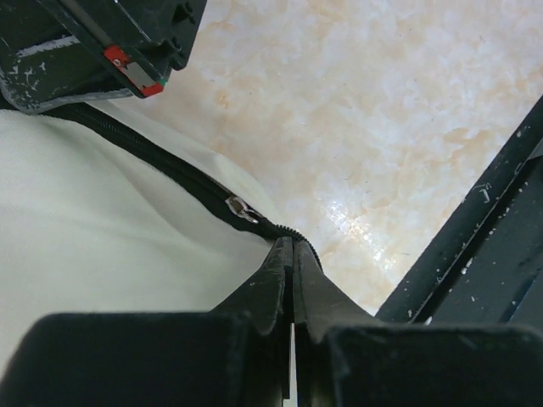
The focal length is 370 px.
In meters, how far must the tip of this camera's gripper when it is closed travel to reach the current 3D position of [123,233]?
0.130

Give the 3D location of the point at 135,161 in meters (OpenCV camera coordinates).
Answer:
(-0.085, -0.026, 0.235)

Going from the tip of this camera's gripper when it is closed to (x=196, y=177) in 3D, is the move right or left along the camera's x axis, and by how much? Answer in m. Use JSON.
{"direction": "left", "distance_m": 0.057}

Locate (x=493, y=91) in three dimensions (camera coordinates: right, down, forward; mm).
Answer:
(215, -109, 340)

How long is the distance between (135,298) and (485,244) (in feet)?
0.967

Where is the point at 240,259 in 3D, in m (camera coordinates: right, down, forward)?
(-0.021, 0.038, 0.252)

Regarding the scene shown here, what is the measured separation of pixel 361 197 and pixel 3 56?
0.794 feet

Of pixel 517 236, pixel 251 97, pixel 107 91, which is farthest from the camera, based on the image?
pixel 517 236

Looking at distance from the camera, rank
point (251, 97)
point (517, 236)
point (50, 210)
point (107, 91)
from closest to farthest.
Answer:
point (107, 91), point (50, 210), point (251, 97), point (517, 236)

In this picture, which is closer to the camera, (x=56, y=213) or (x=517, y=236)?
(x=56, y=213)

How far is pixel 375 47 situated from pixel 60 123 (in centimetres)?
25.3

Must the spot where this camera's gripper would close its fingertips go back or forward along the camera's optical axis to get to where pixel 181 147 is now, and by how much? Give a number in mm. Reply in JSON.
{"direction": "forward", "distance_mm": 96}

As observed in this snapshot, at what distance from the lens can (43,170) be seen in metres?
0.218

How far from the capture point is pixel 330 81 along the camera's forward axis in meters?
0.305

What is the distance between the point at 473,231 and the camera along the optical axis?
32.6cm

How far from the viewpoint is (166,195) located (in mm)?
239

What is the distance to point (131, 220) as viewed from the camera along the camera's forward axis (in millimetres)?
234

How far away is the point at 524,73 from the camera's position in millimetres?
351

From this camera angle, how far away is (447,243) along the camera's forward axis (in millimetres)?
318

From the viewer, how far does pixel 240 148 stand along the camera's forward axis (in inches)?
11.18

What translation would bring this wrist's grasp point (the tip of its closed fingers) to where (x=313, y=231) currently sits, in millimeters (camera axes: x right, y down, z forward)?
(25, 2, 141)

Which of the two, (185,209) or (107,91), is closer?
(107,91)

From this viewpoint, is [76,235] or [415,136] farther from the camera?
[415,136]

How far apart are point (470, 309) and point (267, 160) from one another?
219 mm

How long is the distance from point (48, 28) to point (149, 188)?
0.116 metres

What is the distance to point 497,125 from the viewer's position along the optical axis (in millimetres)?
337

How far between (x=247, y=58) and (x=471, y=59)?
8.52 inches
